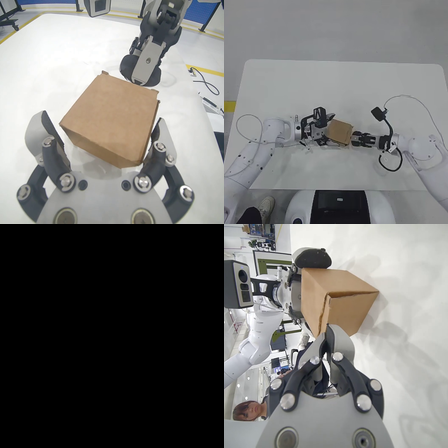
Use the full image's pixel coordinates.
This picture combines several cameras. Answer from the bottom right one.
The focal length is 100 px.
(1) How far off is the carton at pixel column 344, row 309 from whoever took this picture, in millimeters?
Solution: I'd say 121 mm.
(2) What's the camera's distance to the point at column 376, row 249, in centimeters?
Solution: I'd say 12.0 cm.
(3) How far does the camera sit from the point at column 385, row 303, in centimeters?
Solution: Estimated at 13.1 cm.
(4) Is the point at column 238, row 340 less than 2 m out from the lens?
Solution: No.
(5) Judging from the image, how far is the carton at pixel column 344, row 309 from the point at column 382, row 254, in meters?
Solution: Estimated: 0.083 m.
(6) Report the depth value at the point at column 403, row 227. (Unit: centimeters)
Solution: Roughly 8.9 cm.
